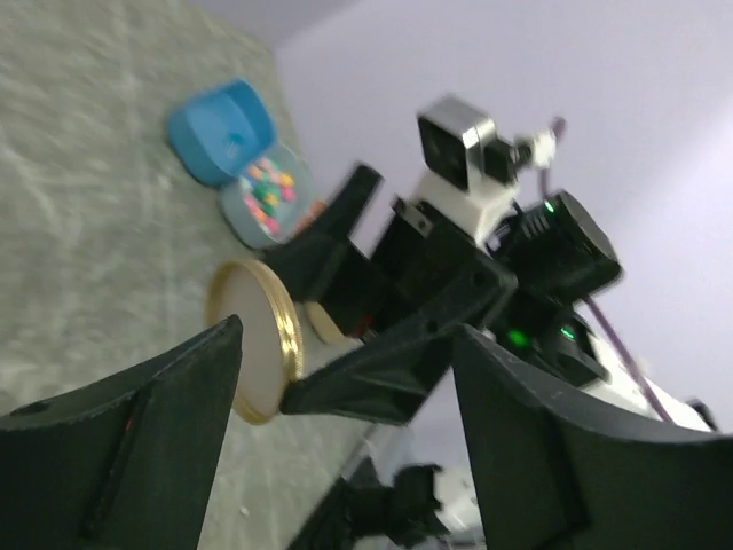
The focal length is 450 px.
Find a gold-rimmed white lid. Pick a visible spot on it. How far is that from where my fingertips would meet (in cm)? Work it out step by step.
Where the fingertips would meet: pixel (347, 331), depth ≈ 14.9 cm
Gold-rimmed white lid: pixel (245, 289), depth ≈ 21.3 cm
Ahead = object depth − fingertip depth = 21.3 − 14.9 = 6.4 cm
Right of the fingertips ≈ -5.1 cm
Down from the fingertips ≈ -1.2 cm
Total distance = √(ahead² + right² + down²) = √(6.4² + (-5.1)² + (-1.2)²) = 8.3 cm
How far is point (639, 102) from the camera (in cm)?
65.4
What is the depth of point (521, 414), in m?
0.086
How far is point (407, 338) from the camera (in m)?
0.215
